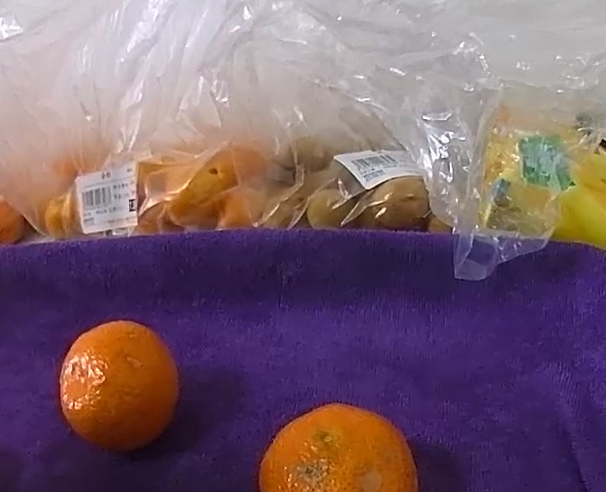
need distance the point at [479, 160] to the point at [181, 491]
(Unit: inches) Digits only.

5.9

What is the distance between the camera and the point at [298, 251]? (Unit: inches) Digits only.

9.2

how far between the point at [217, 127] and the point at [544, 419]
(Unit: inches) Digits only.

8.5

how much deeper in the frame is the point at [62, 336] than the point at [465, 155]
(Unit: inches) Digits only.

2.1

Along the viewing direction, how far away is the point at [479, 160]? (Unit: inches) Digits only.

7.5

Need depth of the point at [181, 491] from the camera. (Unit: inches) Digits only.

6.3

